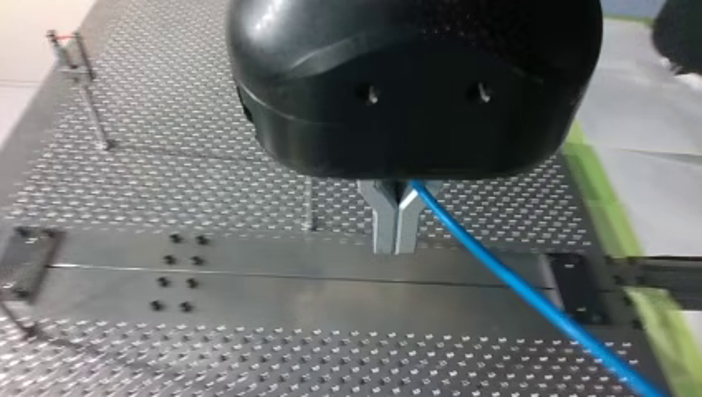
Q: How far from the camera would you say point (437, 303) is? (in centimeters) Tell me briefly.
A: Estimated at 56.5 centimetres.
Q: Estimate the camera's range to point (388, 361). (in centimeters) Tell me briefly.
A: I'd estimate 51.4 centimetres.
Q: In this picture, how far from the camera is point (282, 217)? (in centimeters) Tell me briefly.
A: Maybe 62.8 centimetres.
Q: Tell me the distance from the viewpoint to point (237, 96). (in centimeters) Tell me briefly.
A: Approximately 78.0 centimetres.
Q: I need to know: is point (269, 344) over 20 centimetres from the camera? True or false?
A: True.
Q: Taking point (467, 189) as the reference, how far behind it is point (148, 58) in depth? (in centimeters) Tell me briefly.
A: It's 13.2 centimetres farther away.
